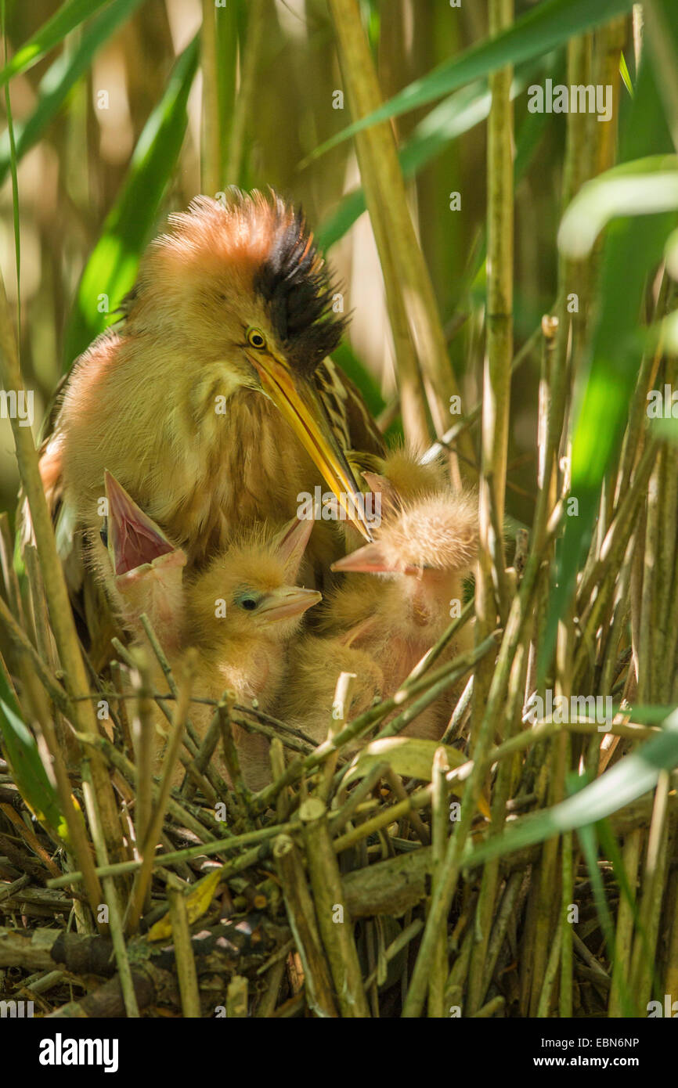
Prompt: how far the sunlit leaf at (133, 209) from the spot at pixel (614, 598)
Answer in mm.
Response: 179 millimeters.

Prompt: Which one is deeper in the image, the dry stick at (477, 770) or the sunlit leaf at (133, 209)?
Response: The sunlit leaf.

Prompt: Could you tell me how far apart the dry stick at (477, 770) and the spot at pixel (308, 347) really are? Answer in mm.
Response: 159 millimeters.

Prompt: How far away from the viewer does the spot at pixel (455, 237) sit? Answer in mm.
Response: 551 millimeters.

